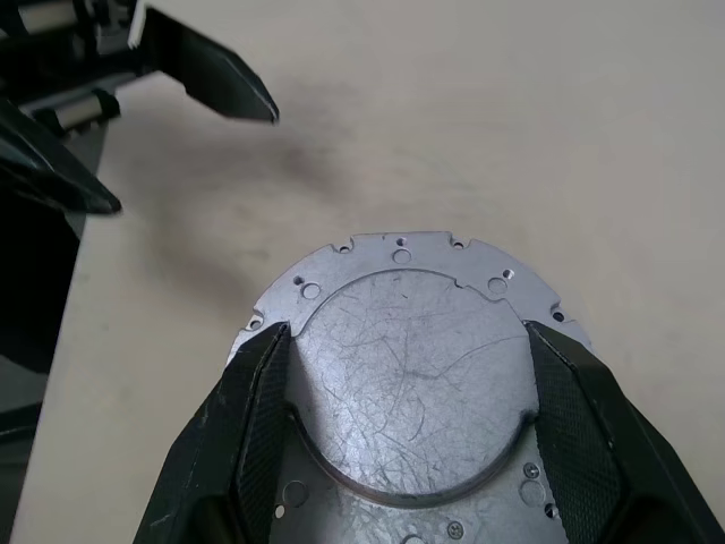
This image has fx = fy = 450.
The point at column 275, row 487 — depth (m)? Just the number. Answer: 0.08
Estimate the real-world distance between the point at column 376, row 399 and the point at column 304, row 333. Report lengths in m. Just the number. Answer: 0.02
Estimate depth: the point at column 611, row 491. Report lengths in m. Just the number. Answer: 0.06
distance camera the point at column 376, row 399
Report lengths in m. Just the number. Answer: 0.09
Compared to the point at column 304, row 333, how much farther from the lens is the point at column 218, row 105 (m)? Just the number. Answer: 0.07
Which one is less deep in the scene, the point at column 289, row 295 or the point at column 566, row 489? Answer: point at column 566, row 489
